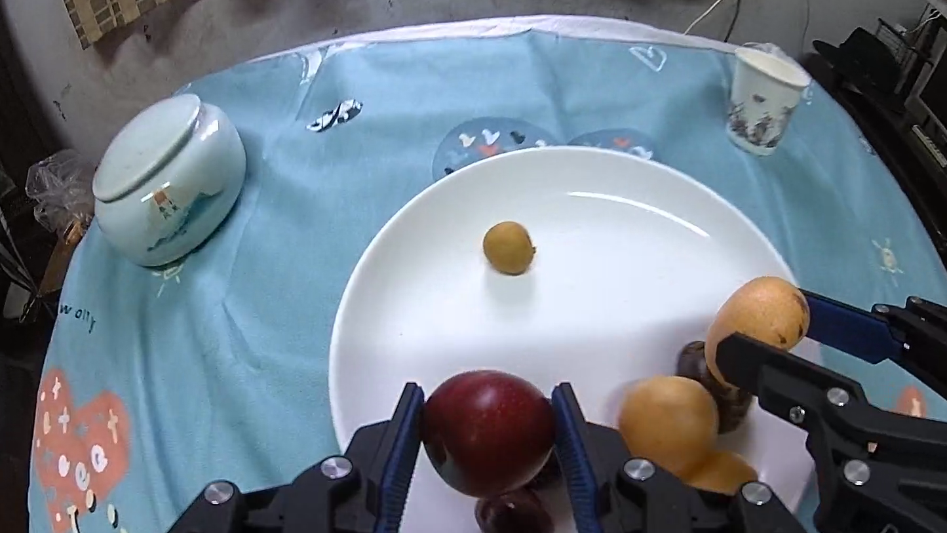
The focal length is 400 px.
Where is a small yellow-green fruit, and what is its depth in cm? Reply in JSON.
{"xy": [511, 248], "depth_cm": 21.2}
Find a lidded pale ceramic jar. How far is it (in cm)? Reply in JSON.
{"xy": [168, 179], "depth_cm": 19.3}
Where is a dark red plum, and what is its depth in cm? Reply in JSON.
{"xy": [488, 440], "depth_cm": 10.1}
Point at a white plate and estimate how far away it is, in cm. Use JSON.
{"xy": [552, 188], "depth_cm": 23.8}
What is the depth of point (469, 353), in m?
0.200
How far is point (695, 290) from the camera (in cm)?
21.6
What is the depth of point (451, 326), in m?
0.207
